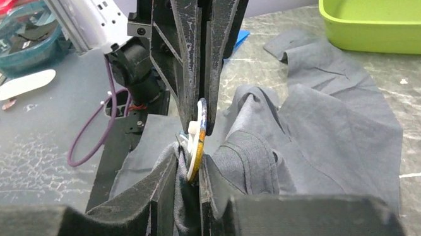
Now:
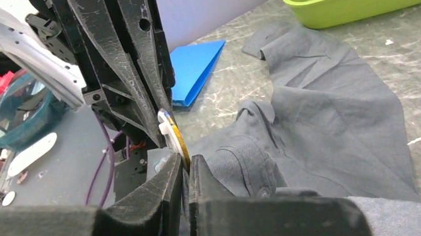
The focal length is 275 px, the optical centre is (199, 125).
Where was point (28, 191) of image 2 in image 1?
[13, 119]
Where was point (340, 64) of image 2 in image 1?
[354, 88]
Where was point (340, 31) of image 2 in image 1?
[362, 58]
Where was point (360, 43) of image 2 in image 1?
[377, 75]
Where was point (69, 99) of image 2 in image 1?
[76, 41]
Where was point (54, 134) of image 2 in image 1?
[53, 72]
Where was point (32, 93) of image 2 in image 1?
[36, 24]
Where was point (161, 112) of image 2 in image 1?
moved
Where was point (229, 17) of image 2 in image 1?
[259, 11]
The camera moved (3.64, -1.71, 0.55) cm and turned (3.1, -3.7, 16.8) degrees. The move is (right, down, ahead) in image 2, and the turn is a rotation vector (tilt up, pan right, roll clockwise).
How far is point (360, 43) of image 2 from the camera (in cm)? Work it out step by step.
In image 1: (377, 75)
Lens distortion: small
With the camera's turn undone = (377, 75) rotated by (-3.1, 3.7, -16.8) degrees = (379, 35)
Parallax in x = 379 − 360 = 19 px
Pixels from centre = 379 − 199 = 180 px
Depth = (focal length × move right − pixels from centre × move ahead) / parallax = (275 × 3.64 − 180 × 0.55) / 19 = (1001 − 99) / 19 = 902 / 19 = 47.5 cm
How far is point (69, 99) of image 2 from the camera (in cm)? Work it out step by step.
In image 1: (76, 41)
Lens distortion: small
With the camera's turn undone = (76, 41) rotated by (-3.1, 3.7, -16.8) degrees = (82, 94)
Parallax in x = 82 − 69 = 13 px
Pixels from centre = 82 − 199 = -117 px
Depth = (focal length × move right − pixels from centre × move ahead) / parallax = (275 × 3.64 − (-117) × 0.55) / 13 = (1001 − (-64.35)) / 13 = 1065.35 / 13 = 81.9 cm
